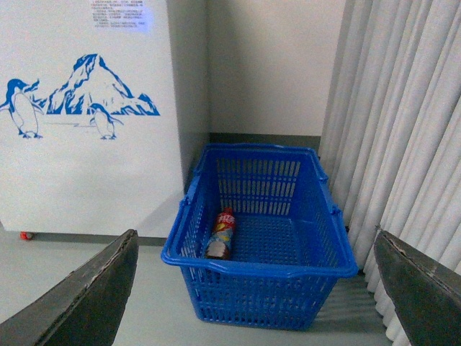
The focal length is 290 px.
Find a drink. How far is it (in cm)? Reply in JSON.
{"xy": [222, 233], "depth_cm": 80.6}
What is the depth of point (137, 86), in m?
0.562
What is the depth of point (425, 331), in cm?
7.8
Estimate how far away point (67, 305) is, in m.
0.065
